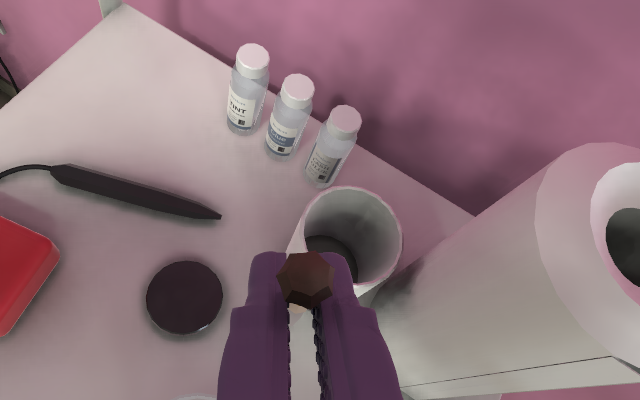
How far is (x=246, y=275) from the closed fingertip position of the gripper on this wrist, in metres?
0.24

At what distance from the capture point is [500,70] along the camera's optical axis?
0.41 meters

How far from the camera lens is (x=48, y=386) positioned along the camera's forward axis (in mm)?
336

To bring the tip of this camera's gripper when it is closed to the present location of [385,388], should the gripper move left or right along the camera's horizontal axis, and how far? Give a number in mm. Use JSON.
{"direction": "right", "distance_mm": 20}

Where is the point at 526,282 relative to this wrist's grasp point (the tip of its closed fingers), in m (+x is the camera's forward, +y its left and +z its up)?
(0.041, -0.093, -0.009)

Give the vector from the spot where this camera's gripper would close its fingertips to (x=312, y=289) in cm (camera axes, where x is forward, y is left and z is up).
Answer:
(-5.5, -0.5, 0.5)

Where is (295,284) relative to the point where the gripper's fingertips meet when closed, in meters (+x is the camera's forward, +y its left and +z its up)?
(-0.055, -0.002, 0.006)

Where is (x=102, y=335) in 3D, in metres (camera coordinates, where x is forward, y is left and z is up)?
(0.355, 0.156, -0.097)

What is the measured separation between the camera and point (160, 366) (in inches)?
14.01

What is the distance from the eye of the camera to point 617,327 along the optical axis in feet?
0.61

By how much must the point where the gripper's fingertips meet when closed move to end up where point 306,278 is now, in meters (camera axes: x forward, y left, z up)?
(-0.056, -0.004, 0.008)

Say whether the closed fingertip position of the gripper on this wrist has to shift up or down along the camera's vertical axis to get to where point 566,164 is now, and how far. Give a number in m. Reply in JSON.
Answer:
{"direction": "up", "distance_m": 0.041}

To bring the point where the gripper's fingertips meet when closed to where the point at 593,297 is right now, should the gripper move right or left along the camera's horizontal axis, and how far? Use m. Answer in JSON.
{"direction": "right", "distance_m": 0.111}

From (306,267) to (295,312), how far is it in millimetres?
55

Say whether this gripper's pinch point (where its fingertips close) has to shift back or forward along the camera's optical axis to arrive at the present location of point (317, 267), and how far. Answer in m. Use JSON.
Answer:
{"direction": "back", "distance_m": 0.055}

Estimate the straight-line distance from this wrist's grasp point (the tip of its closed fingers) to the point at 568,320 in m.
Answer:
0.11

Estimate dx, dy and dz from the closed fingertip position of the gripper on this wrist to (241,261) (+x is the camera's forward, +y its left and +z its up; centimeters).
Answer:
(23.3, 5.6, -2.4)

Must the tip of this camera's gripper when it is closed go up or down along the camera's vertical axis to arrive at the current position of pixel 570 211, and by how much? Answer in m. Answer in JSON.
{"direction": "up", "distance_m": 0.021}
